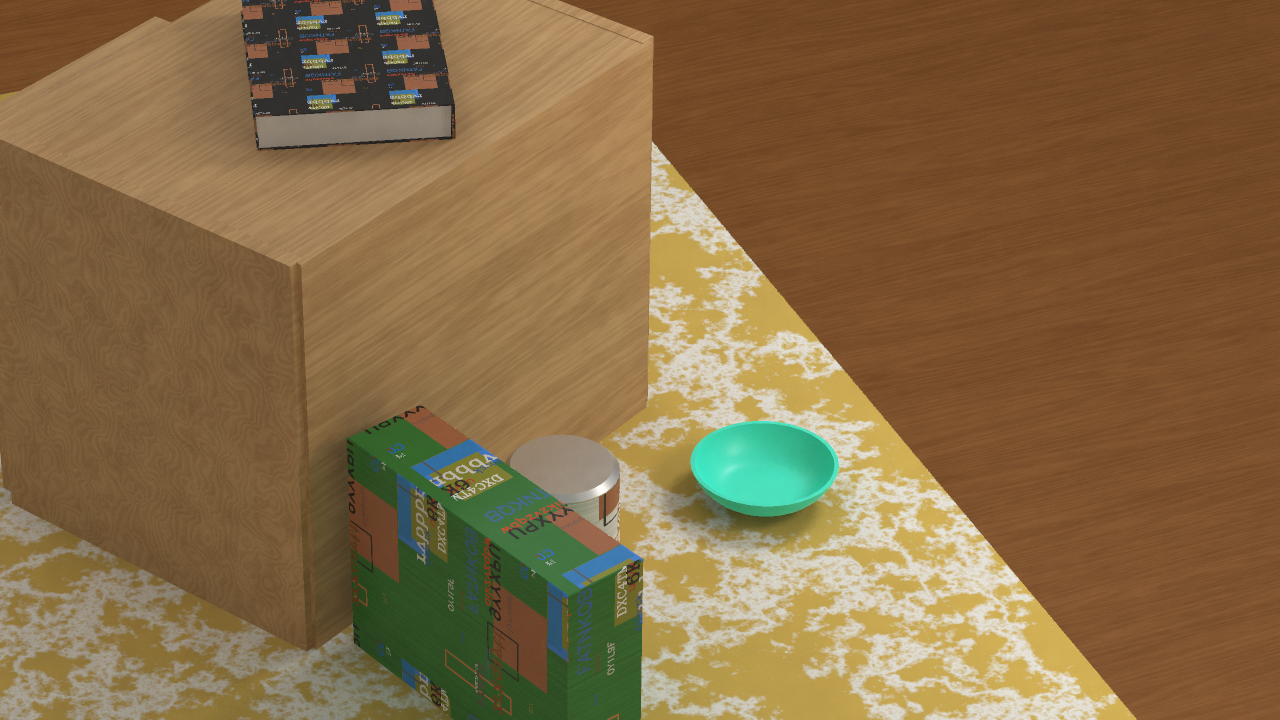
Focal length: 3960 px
Query: Can you measure the bowl at (x=764, y=467) to the box at (x=487, y=582)?
[A] 0.22 m [B] 0.37 m
Result: [B]
Query: Estimate depth: the book at (x=346, y=73).
[A] 6.85 m [B] 1.52 m [C] 4.15 m [D] 2.51 m
Result: [D]
Query: For this image, is the box at (x=487, y=582) less than 1 m away from the camera?
[A] Yes [B] No
Result: [B]
Query: Report the point-to-point distance between the book at (x=346, y=73) and pixel (x=613, y=215).
[A] 0.06 m [B] 0.23 m [C] 0.44 m [D] 0.12 m
Result: [B]
Query: How far is pixel (x=291, y=434) located from pixel (x=37, y=422)?
[A] 0.11 m [B] 0.24 m
Result: [B]
Query: Of pixel (x=605, y=582) and the bowl at (x=764, y=467), which has the smaller depth?
[A] the bowl at (x=764, y=467) [B] pixel (x=605, y=582)
Result: [B]
Query: Say the depth of pixel (x=765, y=674).
[A] 0.27 m [B] 0.56 m [C] 1.19 m [D] 2.51 m
Result: [D]
Query: Say the depth of pixel (x=241, y=390).
[A] 9.88 m [B] 2.45 m [C] 4.92 m
Result: [B]
